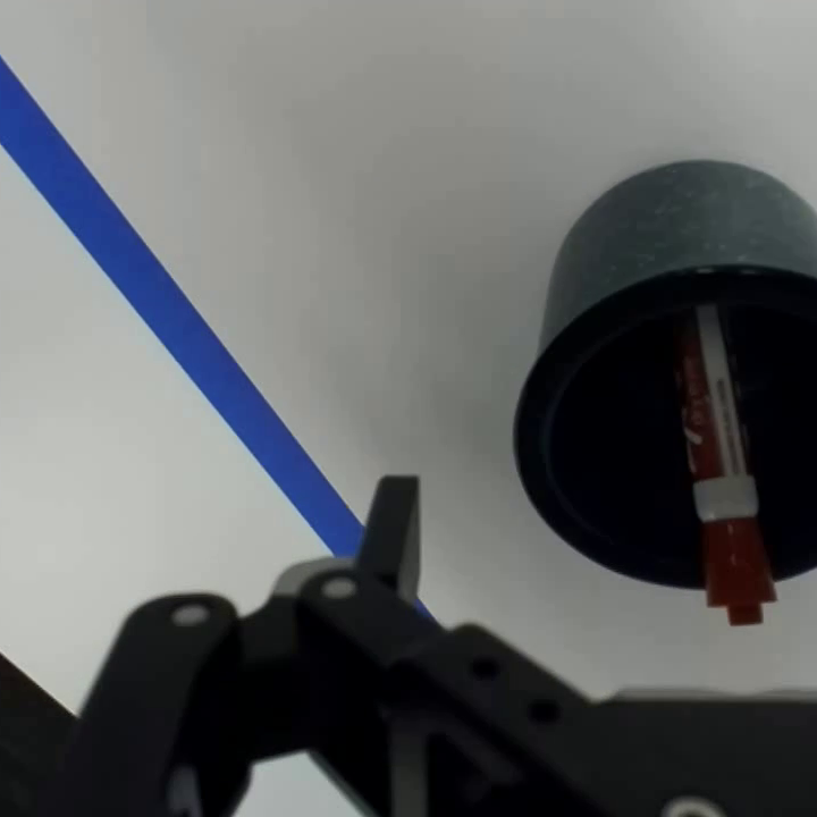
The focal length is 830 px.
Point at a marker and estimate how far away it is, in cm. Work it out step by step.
Location: (721, 465)
Edge pixels: (692, 330), (745, 624)
Span in pixels = sqrt((745 - 692)^2 + (624 - 330)^2) = 299 px
Actual span ≈ 8.0 cm
Distance = focal length * actual span / span in pixels = 830 * 8.0 / 299 = 22.2 cm
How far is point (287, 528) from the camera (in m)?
0.380
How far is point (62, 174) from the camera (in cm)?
29.4
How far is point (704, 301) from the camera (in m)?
0.189
